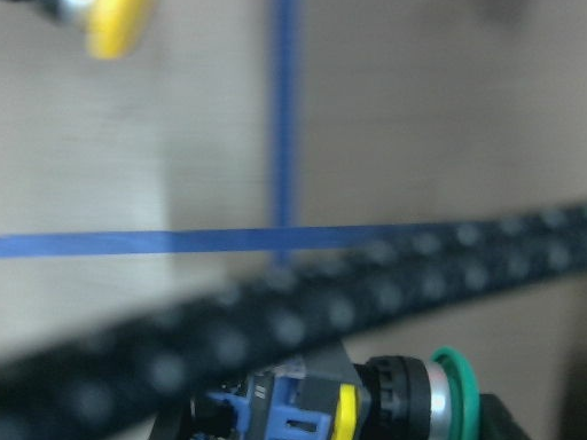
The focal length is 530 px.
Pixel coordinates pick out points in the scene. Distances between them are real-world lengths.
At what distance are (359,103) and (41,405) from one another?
166mm

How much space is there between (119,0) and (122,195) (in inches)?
3.09

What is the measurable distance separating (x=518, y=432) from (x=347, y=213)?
0.408ft

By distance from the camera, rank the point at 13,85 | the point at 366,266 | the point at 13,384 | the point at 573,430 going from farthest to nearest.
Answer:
the point at 573,430 → the point at 13,85 → the point at 366,266 → the point at 13,384

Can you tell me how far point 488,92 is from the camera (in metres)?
0.230

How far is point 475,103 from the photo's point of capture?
0.231 metres

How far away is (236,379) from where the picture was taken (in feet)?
0.416

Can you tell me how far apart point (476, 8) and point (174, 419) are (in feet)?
0.642

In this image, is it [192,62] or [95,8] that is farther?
[192,62]

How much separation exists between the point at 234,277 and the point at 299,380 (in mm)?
117

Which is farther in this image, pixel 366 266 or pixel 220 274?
pixel 220 274

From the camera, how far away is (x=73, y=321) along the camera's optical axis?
0.231 metres

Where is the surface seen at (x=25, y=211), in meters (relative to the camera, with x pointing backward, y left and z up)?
(-0.221, 0.112, 0.004)

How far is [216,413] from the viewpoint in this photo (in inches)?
4.77

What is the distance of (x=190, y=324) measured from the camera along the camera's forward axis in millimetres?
131

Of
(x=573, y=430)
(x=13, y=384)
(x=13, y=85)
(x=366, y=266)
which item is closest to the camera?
(x=13, y=384)

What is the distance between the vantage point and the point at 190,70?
21.7 centimetres

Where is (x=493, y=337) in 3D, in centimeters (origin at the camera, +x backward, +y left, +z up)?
(-25.2, -9.4, -5.5)

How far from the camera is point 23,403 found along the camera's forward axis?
110 millimetres

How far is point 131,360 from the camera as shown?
123mm

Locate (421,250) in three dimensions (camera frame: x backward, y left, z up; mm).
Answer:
(-183, -44, -10)

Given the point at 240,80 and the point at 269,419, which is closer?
the point at 269,419

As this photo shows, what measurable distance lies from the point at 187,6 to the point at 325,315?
14.0cm
